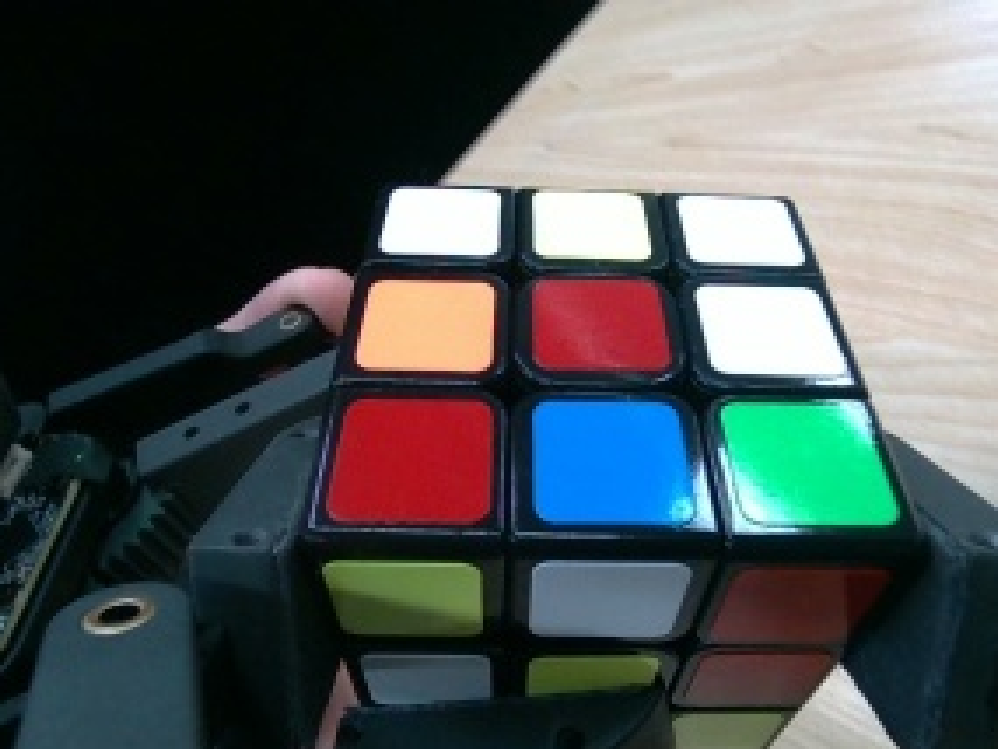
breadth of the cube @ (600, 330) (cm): 6
